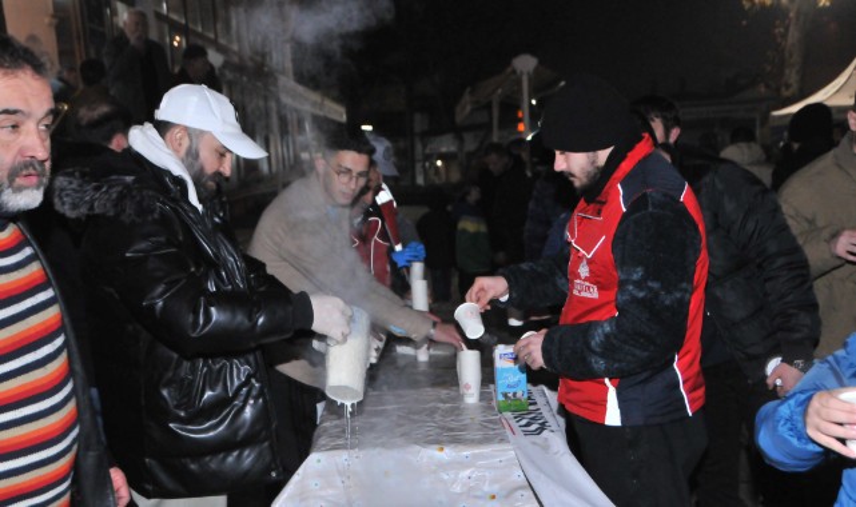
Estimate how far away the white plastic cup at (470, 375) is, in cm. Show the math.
Endpoints: (467, 348), (471, 403)
True size ≈ 22.3 cm
Apparent size = sqrt((471 - 467)^2 + (403 - 348)^2) = 55 px
Focal length ≈ 740 px
Depth = focal length * true size / apparent size = 740 * 22.3 / 55 = 300.0 cm
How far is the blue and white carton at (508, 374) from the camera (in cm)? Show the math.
Endpoints: (508, 344), (512, 411)
True size ≈ 26.3 cm
Apparent size = sqrt((512 - 508)^2 + (411 - 344)^2) = 67 px
Depth = focal length * true size / apparent size = 740 * 26.3 / 67 = 290.5 cm
